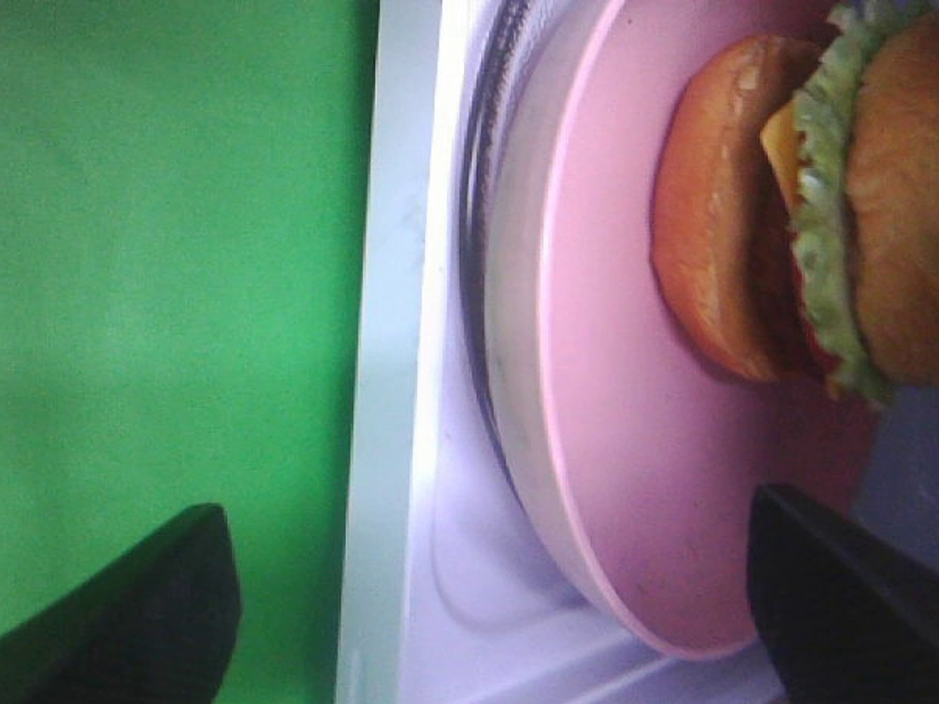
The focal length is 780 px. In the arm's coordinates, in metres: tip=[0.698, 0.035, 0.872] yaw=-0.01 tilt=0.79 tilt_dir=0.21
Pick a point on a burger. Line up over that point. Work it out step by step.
Burger: at (832, 193)
Where the gripper would land: (164, 405)
Error right in the image: about 0.134 m
Error up in the image: about 0.052 m
Image right, in the arm's axes = (cos(yaw), sin(yaw)) = (cos(-0.01), sin(-0.01)) = (1.000, -0.010)
Image up, in the arm's axes = (-sin(yaw), cos(yaw)) = (0.010, 1.000)
Move = error right * image right + error up * image up = 0.134 * (1.000, -0.010) + 0.052 * (0.010, 1.000) = (0.135, 0.051) m
New position = tip + move = (0.698, 0.035) + (0.135, 0.051) = (0.833, 0.086) m
Distance to move = sqrt(0.135^2 + 0.051^2) = 0.144 m
Already lined up (within 0.02 m)? 0.144 >= 0.02, so no
